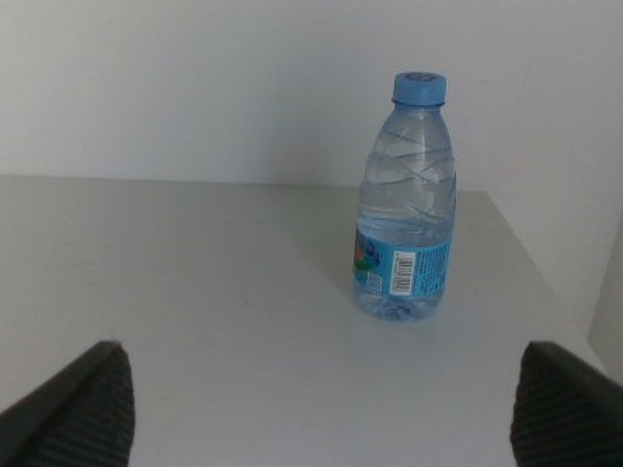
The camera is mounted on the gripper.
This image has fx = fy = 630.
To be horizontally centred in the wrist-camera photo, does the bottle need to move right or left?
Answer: left
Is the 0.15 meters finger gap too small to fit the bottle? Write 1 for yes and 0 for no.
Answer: 0
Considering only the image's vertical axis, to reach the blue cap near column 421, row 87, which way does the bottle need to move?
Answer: up
